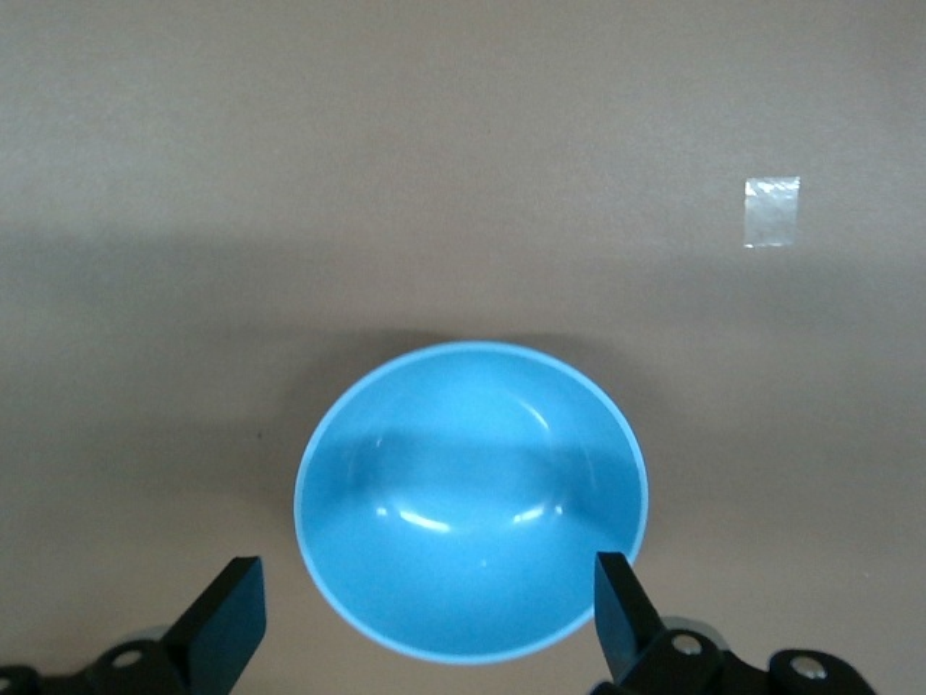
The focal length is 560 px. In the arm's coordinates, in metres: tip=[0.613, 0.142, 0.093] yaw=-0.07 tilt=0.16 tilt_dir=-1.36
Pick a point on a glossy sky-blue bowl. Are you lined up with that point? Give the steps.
Glossy sky-blue bowl: pixel (470, 474)
Going straight down, the gripper lands at: (435, 440)
Offset right in the picture ≈ 0.015 m
Offset up in the picture ≈ -0.019 m
Picture right, in the arm's axes = (cos(yaw), sin(yaw)) = (cos(-0.07), sin(-0.07)) = (0.998, -0.070)
Picture up, in the arm's axes = (-sin(yaw), cos(yaw)) = (0.070, 0.998)
Move = offset right × picture right + offset up × picture up = 0.015 × (0.998, -0.070) + (-0.019) × (0.070, 0.998) = (0.014, -0.020) m
New position = tip + move = (0.613, 0.142) + (0.014, -0.020) = (0.627, 0.122) m
Distance to move = √(0.014² + (-0.020)²) = 0.024 m
Lined up (within 0.02 m)? 0.024 ≥ 0.02, so no
